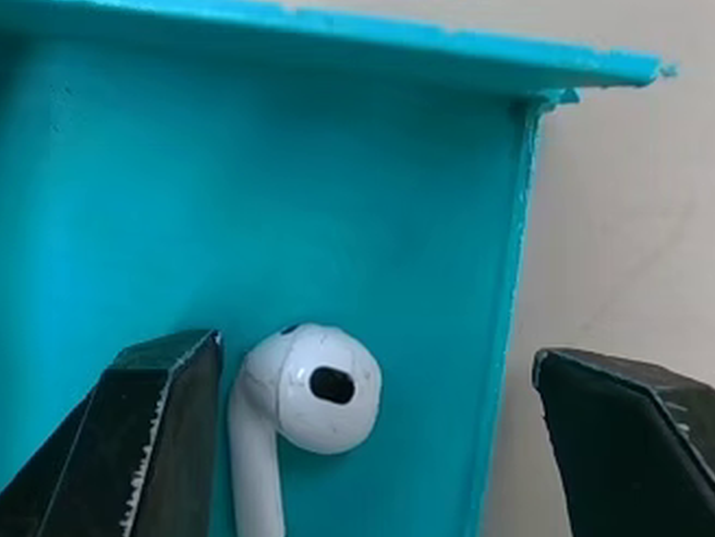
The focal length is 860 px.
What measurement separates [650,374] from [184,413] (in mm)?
47

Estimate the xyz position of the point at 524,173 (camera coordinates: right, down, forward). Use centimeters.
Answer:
(2.1, -1.2, 10.9)

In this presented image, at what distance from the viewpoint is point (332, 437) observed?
0.324 ft

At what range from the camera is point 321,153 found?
106 mm

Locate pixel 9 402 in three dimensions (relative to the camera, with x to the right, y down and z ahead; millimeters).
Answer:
(-43, 17, 104)

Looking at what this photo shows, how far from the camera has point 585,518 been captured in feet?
0.30

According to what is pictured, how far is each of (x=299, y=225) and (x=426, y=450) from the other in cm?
3.4

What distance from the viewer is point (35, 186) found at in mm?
101

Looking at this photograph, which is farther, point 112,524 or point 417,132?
point 417,132

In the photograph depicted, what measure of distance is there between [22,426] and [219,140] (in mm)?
44

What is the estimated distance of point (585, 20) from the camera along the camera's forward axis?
0.12 m

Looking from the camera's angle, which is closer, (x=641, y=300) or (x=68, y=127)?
(x=68, y=127)

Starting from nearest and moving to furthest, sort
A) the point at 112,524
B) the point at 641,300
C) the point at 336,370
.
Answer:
the point at 112,524 → the point at 336,370 → the point at 641,300

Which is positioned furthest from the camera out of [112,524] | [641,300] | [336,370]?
[641,300]

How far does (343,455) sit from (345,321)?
0.057 ft

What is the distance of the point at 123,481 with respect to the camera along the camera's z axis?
0.216 ft

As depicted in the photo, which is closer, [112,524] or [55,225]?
[112,524]

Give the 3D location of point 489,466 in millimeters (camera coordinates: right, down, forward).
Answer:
(18, 27, 116)

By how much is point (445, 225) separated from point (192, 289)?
0.107 feet

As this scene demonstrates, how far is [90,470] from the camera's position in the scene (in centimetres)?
6.7

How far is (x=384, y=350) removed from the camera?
0.11m

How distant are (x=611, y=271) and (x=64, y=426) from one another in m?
0.08

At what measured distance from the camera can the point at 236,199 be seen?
106 mm
